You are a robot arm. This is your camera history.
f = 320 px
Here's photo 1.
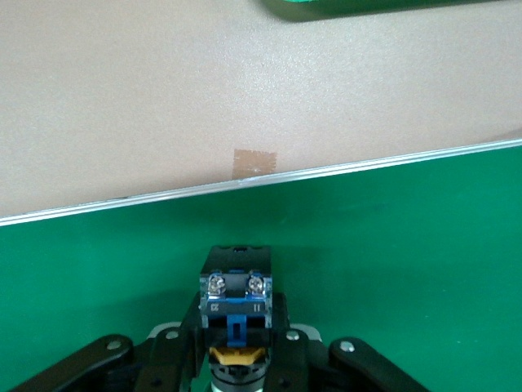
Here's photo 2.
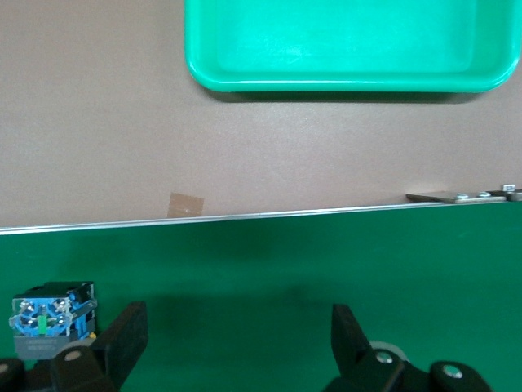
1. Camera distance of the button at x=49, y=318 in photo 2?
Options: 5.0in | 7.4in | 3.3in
7.4in
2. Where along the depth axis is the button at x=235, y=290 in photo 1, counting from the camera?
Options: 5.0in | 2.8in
5.0in
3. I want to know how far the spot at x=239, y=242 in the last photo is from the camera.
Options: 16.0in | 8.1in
8.1in
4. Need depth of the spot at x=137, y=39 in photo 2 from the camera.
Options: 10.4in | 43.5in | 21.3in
10.4in
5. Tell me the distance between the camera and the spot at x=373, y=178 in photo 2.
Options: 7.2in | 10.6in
10.6in
